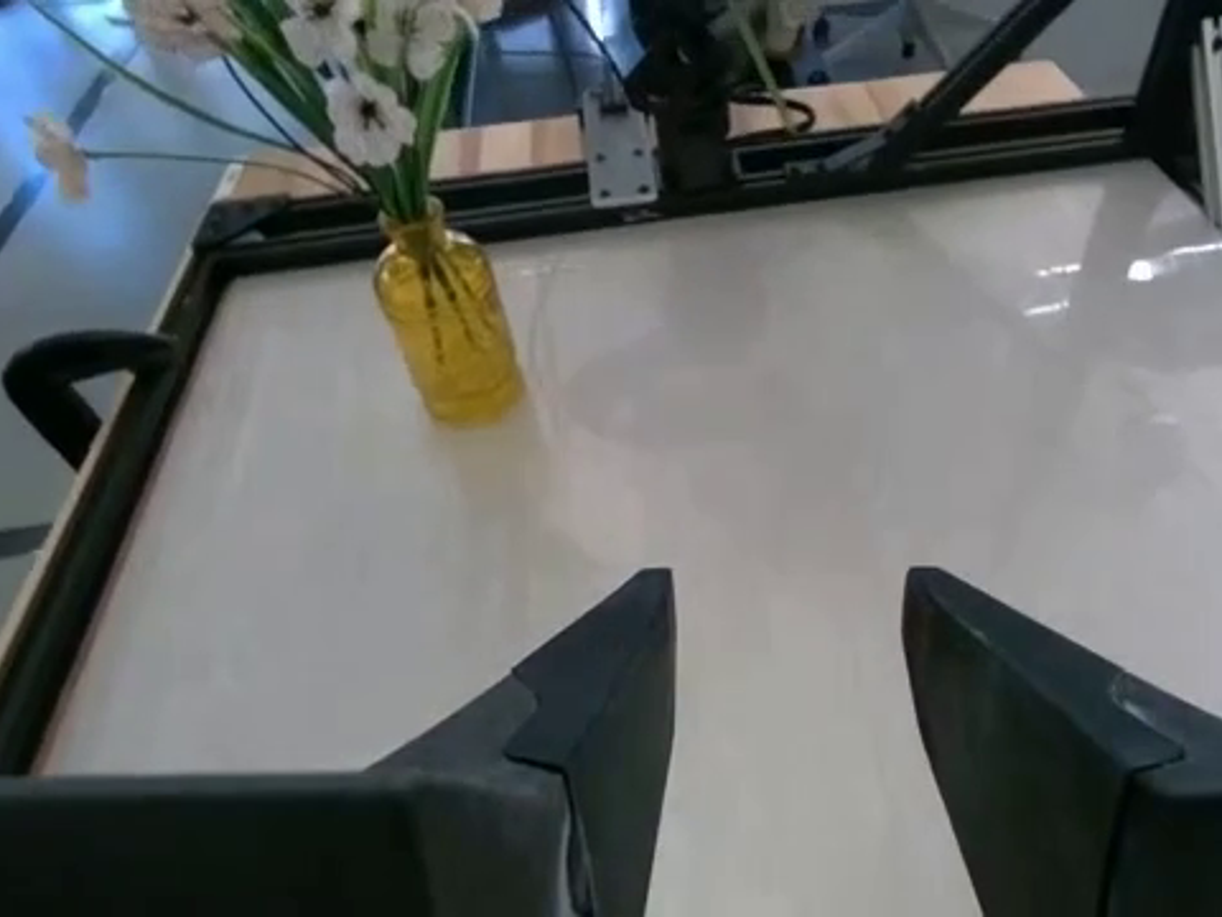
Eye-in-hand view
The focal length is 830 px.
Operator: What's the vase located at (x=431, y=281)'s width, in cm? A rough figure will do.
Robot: Probably around 6 centimeters.
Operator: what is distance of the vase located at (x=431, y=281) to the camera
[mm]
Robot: Depth: 434 millimeters.
